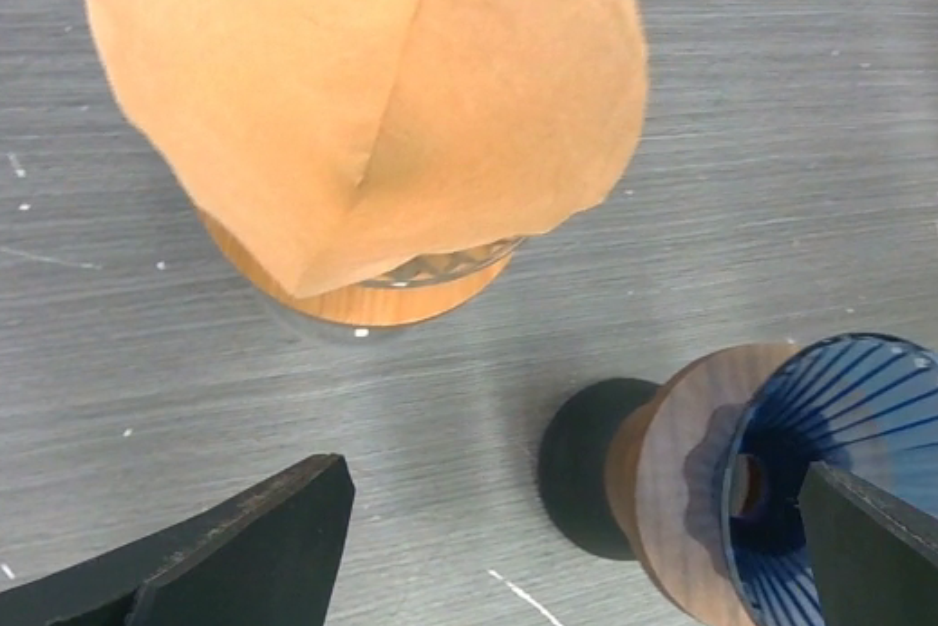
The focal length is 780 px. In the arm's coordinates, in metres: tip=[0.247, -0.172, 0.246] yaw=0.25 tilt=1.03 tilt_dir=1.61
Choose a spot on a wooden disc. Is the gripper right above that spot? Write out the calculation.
Wooden disc: pixel (671, 445)
Where the gripper would land: (412, 481)
Error right in the picture ≈ 0.064 m
Error up in the picture ≈ 0.012 m
Picture right, in the arm's axes = (cos(yaw), sin(yaw)) = (cos(0.25), sin(0.25)) = (0.969, 0.247)
Picture up, in the arm's axes = (-sin(yaw), cos(yaw)) = (-0.247, 0.969)
Move = error right · picture right + error up · picture up = 0.064 · (0.969, 0.247) + 0.012 · (-0.247, 0.969) = (0.059, 0.027) m
New position = tip + move = (0.247, -0.172) + (0.059, 0.027) = (0.306, -0.145) m
Length of the move = √(0.059² + 0.027²) = 0.065 m
Lined up (within 0.02 m)? 0.065 ≥ 0.02, so no
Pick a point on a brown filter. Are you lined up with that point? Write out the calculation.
Brown filter: pixel (384, 96)
Where the gripper would land: (412, 481)
Error right in the picture ≈ -0.032 m
Error up in the picture ≈ 0.106 m
Picture right, in the arm's axes = (cos(yaw), sin(yaw)) = (cos(0.25), sin(0.25)) = (0.969, 0.247)
Picture up, in the arm's axes = (-sin(yaw), cos(yaw)) = (-0.247, 0.969)
Move = error right · picture right + error up · picture up = -0.032 · (0.969, 0.247) + 0.106 · (-0.247, 0.969) = (-0.057, 0.095) m
New position = tip + move = (0.247, -0.172) + (-0.057, 0.095) = (0.190, -0.077) m
Length of the move = √((-0.057)² + 0.095²) = 0.111 m
Lined up (within 0.02 m)? 0.111 ≥ 0.02, so no
